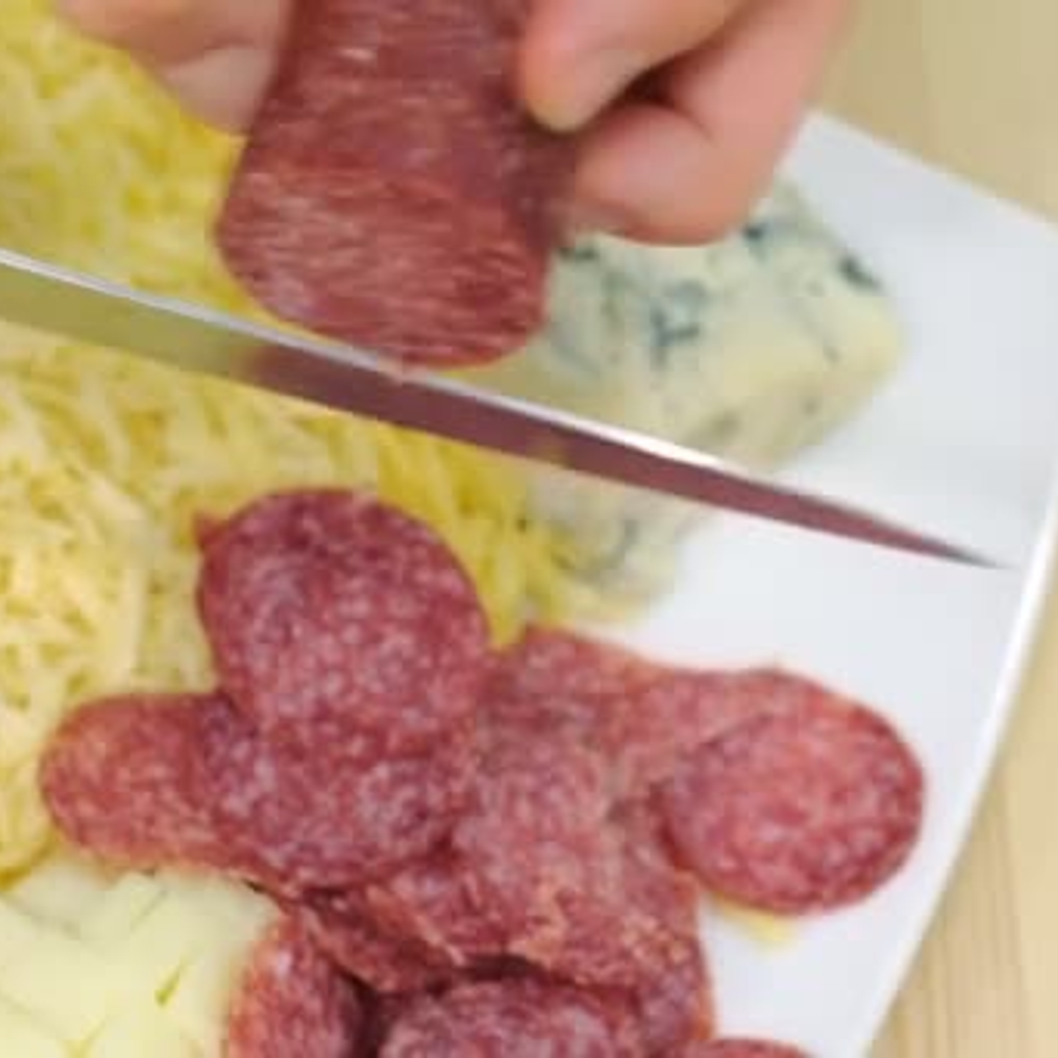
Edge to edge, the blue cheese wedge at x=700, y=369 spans 67 mm.
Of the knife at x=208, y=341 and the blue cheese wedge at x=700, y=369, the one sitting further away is the blue cheese wedge.
